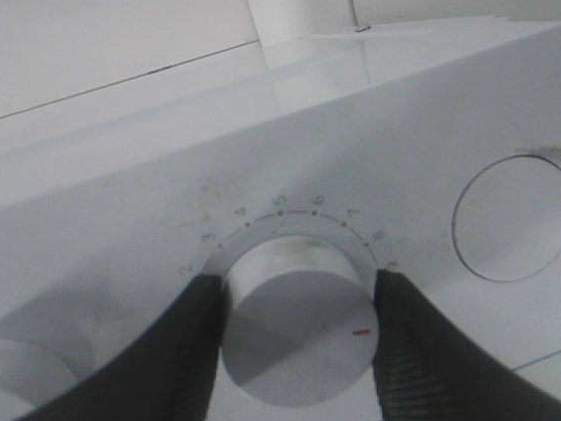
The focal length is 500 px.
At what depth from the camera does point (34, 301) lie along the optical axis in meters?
0.124

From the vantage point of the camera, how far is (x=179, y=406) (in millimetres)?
83

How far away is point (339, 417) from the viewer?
15.0 centimetres

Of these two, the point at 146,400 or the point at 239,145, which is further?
the point at 239,145

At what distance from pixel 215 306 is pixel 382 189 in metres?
0.052

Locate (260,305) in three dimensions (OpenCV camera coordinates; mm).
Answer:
(-4, 21, 112)

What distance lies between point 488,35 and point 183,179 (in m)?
0.096

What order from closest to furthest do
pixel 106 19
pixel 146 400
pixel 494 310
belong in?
pixel 146 400
pixel 494 310
pixel 106 19

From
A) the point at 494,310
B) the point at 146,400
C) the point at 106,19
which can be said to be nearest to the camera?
the point at 146,400

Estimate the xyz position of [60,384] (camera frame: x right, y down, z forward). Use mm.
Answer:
(-51, 40, 121)

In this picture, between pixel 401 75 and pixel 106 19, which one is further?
pixel 106 19

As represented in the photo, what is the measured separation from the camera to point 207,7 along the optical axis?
847 millimetres

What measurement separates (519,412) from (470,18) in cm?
18.0

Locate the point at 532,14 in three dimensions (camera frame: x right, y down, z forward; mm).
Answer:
(89, -70, 174)

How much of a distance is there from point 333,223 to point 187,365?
54 millimetres

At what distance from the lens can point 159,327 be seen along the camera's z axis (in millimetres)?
93

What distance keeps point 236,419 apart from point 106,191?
74mm

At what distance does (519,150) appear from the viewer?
0.430 feet

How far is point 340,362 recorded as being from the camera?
0.117m

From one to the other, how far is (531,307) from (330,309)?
7.1 centimetres

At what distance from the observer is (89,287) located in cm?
12.5

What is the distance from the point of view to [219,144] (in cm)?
11.9

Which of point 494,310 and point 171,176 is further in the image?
point 494,310
